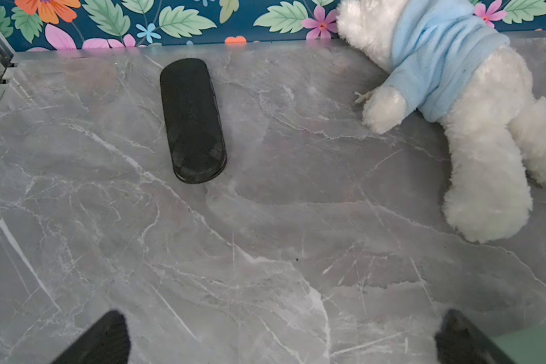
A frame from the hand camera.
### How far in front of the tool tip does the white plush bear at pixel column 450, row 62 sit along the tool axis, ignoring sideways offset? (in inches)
Estimated 10.7 inches.

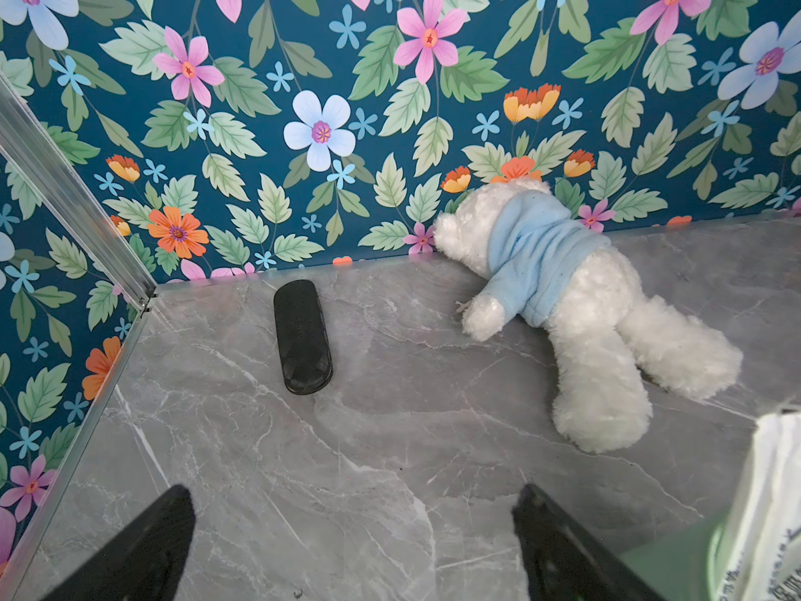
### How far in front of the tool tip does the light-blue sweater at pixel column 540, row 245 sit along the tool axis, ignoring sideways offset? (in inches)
Estimated 11.0 inches.

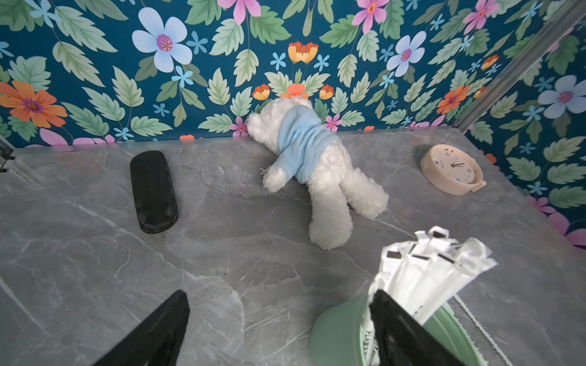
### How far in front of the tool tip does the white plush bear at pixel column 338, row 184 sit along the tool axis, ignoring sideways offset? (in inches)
Estimated 10.4 inches.

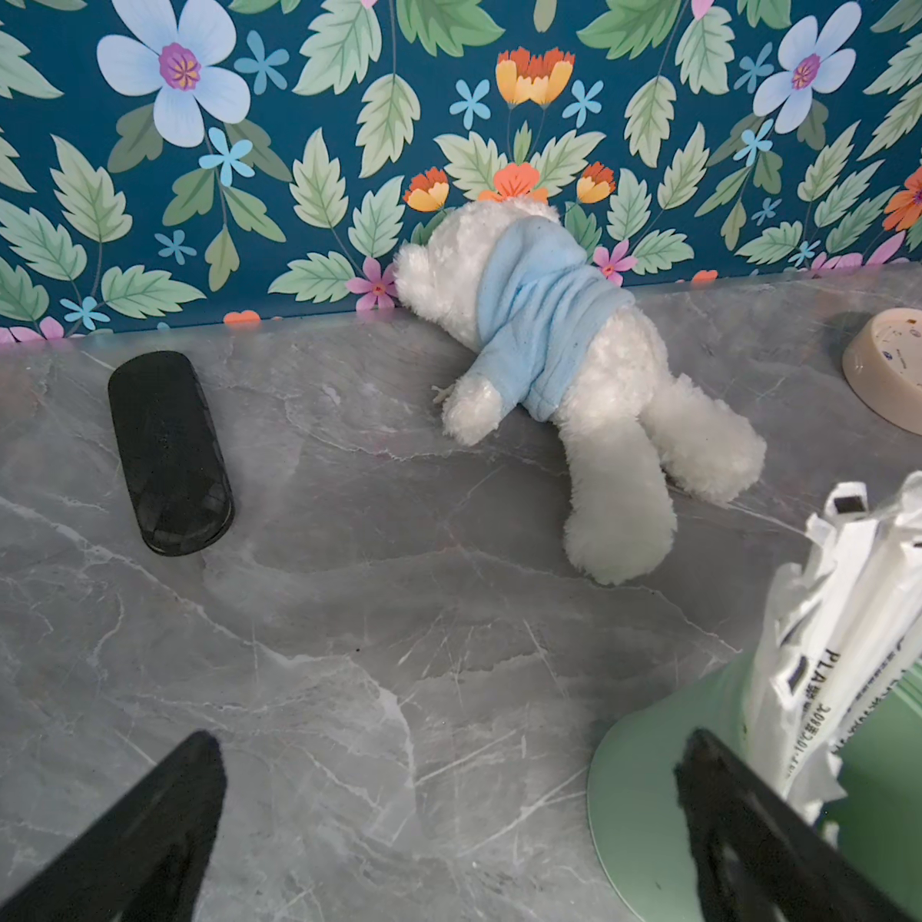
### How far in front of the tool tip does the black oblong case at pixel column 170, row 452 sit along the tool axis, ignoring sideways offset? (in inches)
Estimated 10.0 inches.

